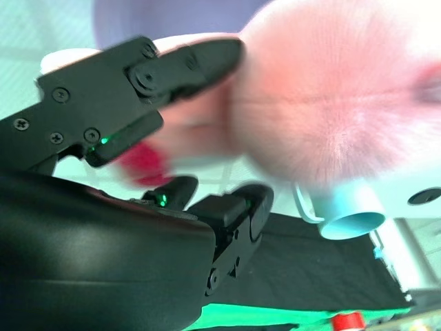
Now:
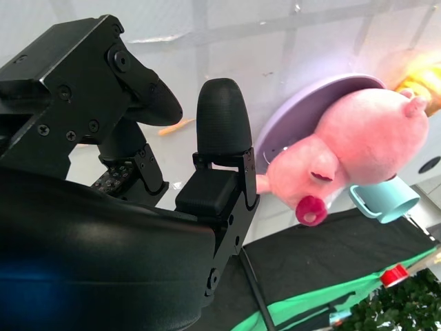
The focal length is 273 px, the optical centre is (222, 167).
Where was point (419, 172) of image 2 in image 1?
[409, 202]
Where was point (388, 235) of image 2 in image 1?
[357, 276]
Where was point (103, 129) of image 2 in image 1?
on the gripper
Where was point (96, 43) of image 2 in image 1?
on the gripper
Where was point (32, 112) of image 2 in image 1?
on the gripper
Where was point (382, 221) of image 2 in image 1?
[323, 230]
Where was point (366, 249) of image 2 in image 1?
[324, 282]
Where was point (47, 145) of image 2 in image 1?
on the gripper
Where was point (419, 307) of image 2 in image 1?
out of view
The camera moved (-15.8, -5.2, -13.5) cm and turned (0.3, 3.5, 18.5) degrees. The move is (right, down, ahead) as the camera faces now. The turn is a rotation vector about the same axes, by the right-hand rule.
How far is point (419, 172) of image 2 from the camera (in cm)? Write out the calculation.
Same point in image 1: (409, 202)
Lens distortion: small
Without the rotation = (409, 202) rotated by (-0.3, -3.5, -18.5) degrees = (387, 146)
Disparity in x = 387 − 419 = -32 px
Pixels from centre = 387 − 222 = 165 px
Depth = (focal length × move right − pixels from centre × move ahead) / disparity = (273 × (-15.8) − 165 × (-13.5)) / (-32) = (-4313.4 − (-2227.5)) / (-32) = -2085.9 / (-32) = 65.2 cm
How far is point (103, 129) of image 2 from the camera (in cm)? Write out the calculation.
Same point in image 1: it moves with the camera, so can't triangulate
Depth ≈ 8.1 cm
